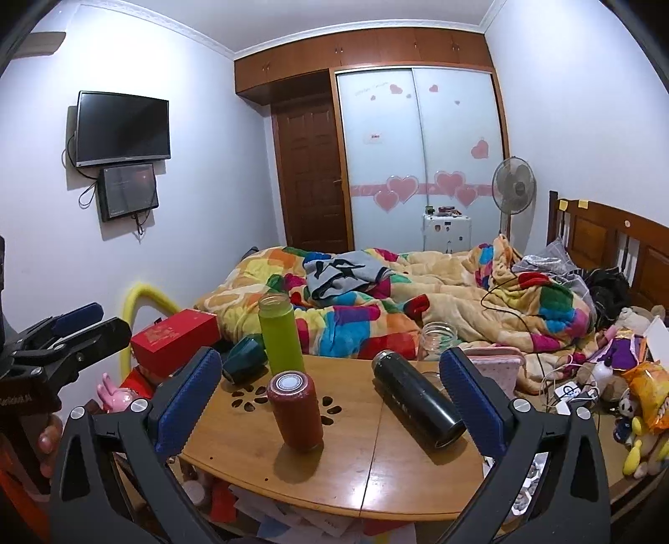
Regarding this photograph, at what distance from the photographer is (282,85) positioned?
2125 mm

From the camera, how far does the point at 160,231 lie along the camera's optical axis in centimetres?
141.6

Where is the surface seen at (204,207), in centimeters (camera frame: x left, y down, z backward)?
(99.4, -56.1, -185.6)

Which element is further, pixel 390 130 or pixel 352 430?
pixel 390 130

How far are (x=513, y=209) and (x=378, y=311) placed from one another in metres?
1.524

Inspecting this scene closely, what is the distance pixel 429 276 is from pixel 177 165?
177.9cm

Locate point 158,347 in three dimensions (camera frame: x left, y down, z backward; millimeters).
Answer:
(469, 191, -582)

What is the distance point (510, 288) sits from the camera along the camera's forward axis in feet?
2.478

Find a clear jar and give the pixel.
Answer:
(437, 345)

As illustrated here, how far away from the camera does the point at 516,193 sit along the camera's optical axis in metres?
1.418

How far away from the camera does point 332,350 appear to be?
721 millimetres

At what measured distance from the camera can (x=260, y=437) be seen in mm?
348

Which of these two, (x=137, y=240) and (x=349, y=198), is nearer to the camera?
(x=137, y=240)

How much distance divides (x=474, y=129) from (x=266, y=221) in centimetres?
242.1

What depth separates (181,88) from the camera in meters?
1.354

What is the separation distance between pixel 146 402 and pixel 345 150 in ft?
7.938

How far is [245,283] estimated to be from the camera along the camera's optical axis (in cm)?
110.7

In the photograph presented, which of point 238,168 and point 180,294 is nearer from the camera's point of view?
point 180,294
